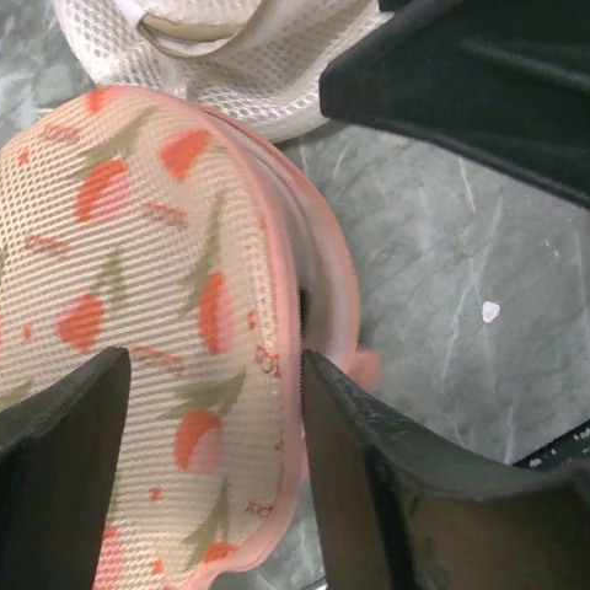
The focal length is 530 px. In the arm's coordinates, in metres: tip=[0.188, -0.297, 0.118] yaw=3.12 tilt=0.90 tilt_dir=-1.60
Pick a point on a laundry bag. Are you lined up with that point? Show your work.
Laundry bag: pixel (108, 234)
Spot straight below the gripper: (214, 356)
Offset right in the image ≈ -0.039 m
Offset up in the image ≈ 0.040 m
Image right, in the arm's axes = (cos(yaw), sin(yaw)) = (cos(3.12), sin(3.12)) = (-1.000, 0.022)
Image up, in the arm's axes = (-sin(yaw), cos(yaw)) = (-0.022, -1.000)
Move = offset right * image right + offset up * image up = -0.039 * (-1.000, 0.022) + 0.040 * (-0.022, -1.000) = (0.038, -0.041) m
Goal = tip + move = (0.188, -0.297) + (0.038, -0.041) = (0.226, -0.338) m
Length of the move = sqrt(0.038^2 + (-0.041)^2) = 0.056 m
Lined up (within 0.02 m)? 0.056 >= 0.02, so no
